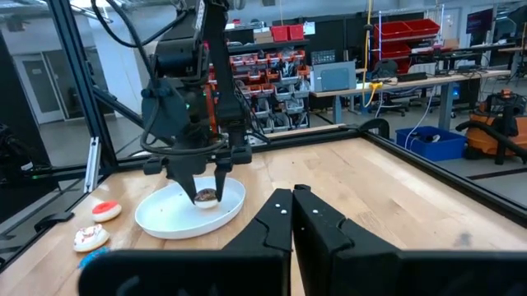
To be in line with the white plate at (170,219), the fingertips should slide seventeen centimetres to the left.
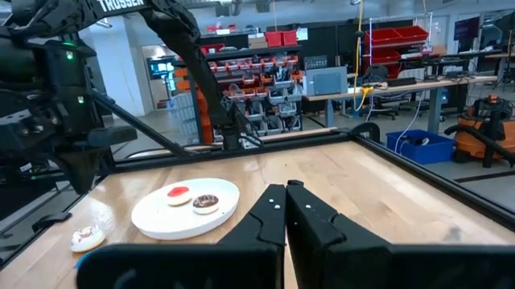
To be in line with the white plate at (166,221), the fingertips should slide seventeen centimetres to the left.
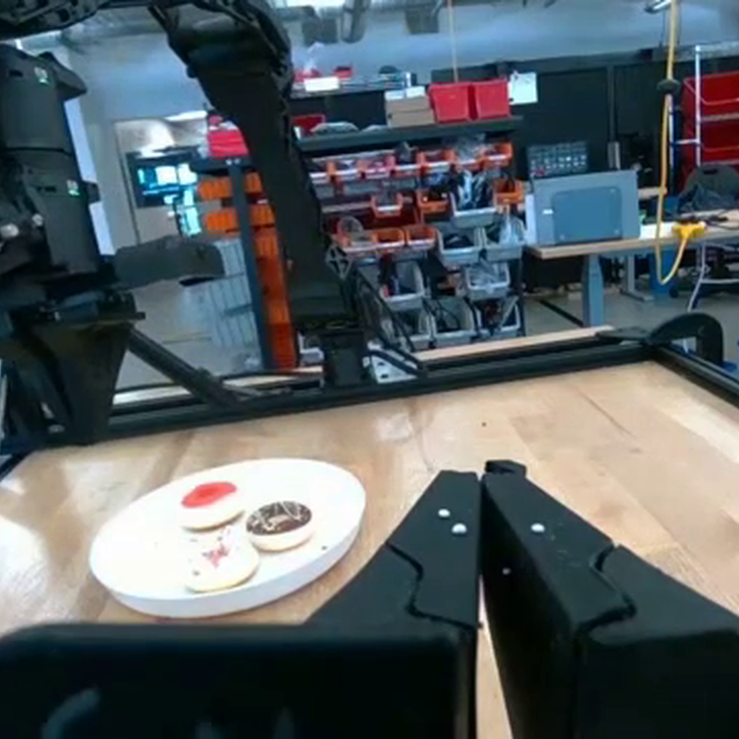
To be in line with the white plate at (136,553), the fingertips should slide twenty centimetres to the left.
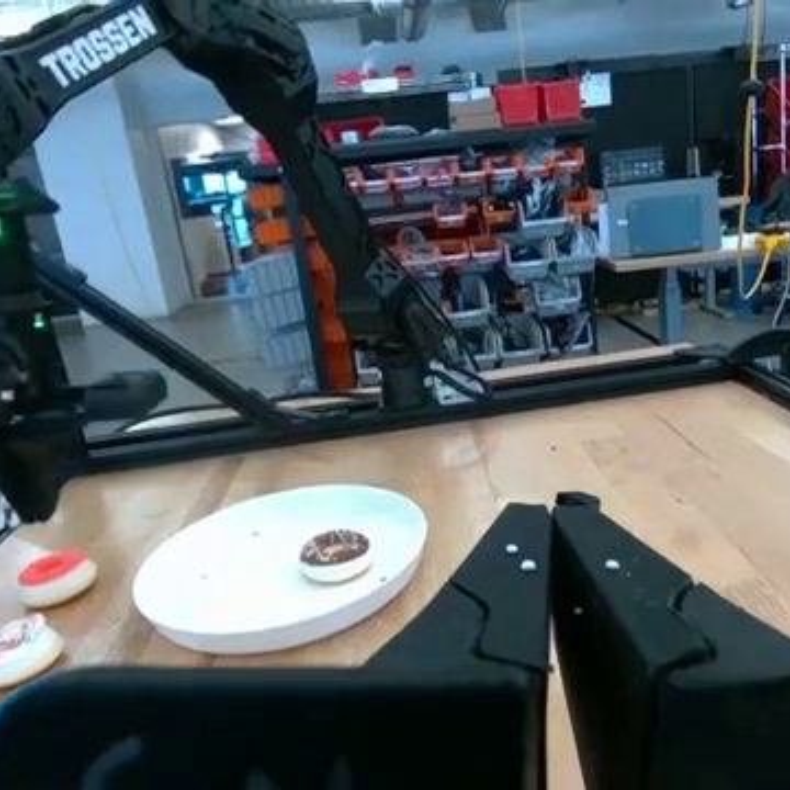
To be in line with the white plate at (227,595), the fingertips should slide seventeen centimetres to the left.
